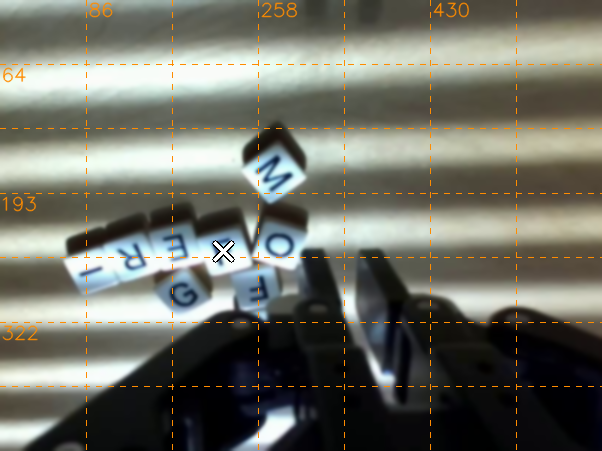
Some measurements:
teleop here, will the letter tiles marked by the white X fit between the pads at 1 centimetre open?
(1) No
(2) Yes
1
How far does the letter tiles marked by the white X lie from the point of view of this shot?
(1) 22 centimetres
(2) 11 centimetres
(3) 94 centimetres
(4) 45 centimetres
1
